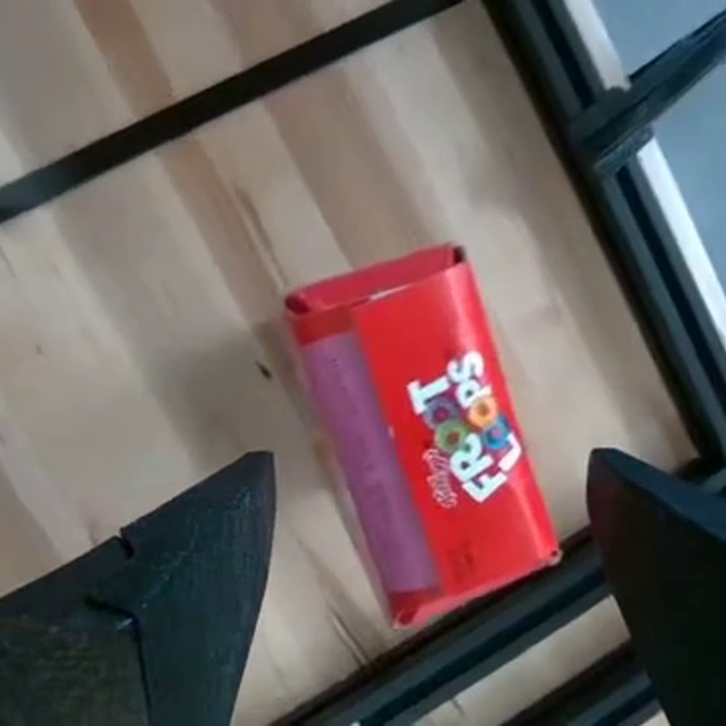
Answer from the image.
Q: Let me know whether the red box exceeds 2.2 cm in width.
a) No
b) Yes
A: b
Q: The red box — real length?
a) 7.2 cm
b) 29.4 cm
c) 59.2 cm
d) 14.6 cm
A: a
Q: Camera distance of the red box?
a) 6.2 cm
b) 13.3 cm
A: b
